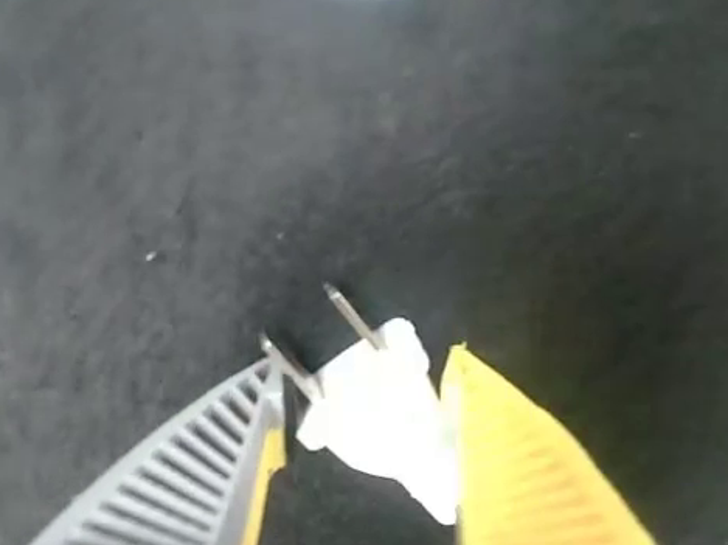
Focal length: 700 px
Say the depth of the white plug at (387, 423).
Approximately 12.4 cm.
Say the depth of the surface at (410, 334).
Approximately 12.2 cm.
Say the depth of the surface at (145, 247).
Approximately 11.2 cm.
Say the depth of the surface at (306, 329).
Approximately 12.0 cm.
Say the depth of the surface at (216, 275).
Approximately 11.5 cm.
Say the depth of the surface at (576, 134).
Approximately 11.1 cm.
